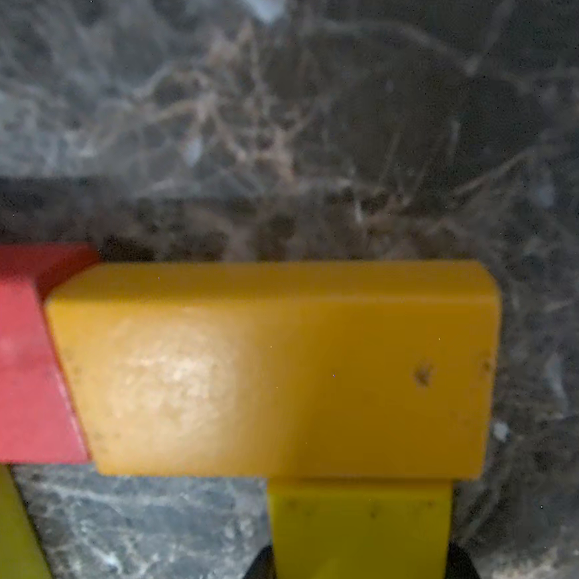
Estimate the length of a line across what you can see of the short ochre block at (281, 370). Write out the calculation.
True span ≈ 6.2 cm
Endpoints: (64, 370), (494, 370)
Span in pixels = 494 − 64 = 430 px
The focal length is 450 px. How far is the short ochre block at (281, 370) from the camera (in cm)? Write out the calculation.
Distance = focal length × true span / span in pixels = 450 × 6.2 / 430 = 6.5 cm
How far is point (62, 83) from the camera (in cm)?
6.2
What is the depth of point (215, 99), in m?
0.062
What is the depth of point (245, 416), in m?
0.068
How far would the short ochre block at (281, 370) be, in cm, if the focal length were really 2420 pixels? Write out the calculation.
Distance = focal length × true span / span in pixels = 2420 × 6.2 / 430 = 34.9 cm
